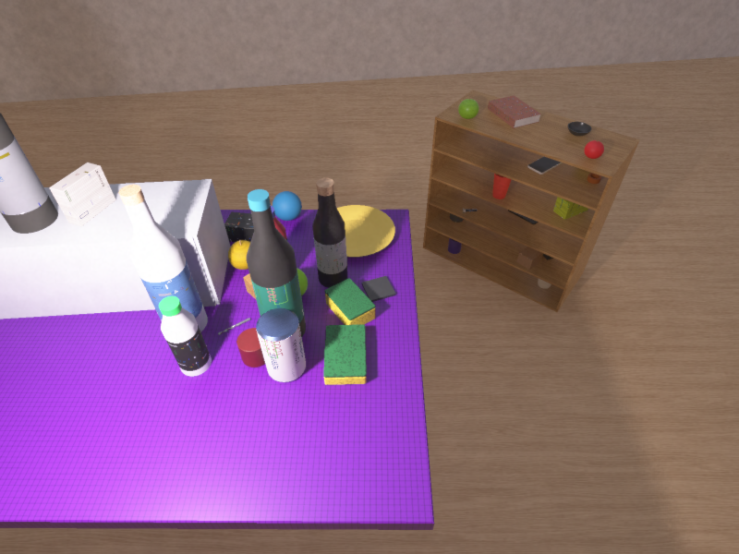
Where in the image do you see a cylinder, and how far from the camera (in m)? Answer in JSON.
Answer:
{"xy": [250, 348], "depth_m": 0.817}

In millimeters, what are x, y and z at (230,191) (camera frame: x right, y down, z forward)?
(-800, -491, 2818)

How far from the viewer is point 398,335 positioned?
895mm

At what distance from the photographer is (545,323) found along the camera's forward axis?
2117 mm

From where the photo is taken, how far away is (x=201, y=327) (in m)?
0.901

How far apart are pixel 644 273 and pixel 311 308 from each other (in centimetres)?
198.1

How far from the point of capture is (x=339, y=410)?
789 millimetres

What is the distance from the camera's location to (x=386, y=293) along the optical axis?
0.961 meters

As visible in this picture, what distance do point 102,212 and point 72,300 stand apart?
0.178m

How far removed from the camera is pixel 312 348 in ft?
2.874

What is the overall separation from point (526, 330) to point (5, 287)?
1808mm

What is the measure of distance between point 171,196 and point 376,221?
1.429ft

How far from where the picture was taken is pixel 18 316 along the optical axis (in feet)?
3.045

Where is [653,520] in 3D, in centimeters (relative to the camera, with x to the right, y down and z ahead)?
(90.0, 77.1, 155.2)

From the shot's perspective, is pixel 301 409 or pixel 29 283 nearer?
pixel 301 409

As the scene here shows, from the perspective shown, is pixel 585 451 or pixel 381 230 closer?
pixel 381 230

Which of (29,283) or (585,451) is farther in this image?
(585,451)

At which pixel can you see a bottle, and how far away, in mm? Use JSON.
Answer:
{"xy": [184, 337], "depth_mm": 767}

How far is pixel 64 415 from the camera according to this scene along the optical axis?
0.786m
